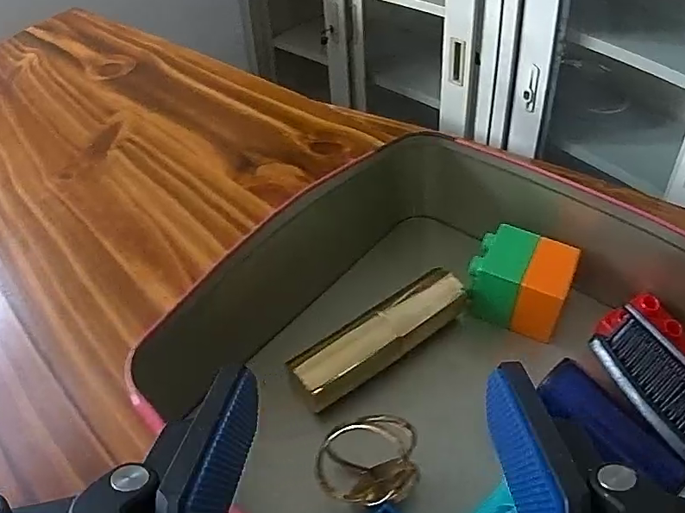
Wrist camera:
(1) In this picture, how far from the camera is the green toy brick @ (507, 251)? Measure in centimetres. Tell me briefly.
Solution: The camera is separated from the green toy brick @ (507, 251) by 22.2 cm.
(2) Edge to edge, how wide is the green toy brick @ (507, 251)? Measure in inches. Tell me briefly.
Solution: The span of the green toy brick @ (507, 251) from edge to edge is 0.9 in.
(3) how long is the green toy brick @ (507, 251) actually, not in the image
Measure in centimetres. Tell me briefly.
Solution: The span of the green toy brick @ (507, 251) along its longest direction is 4.3 cm.
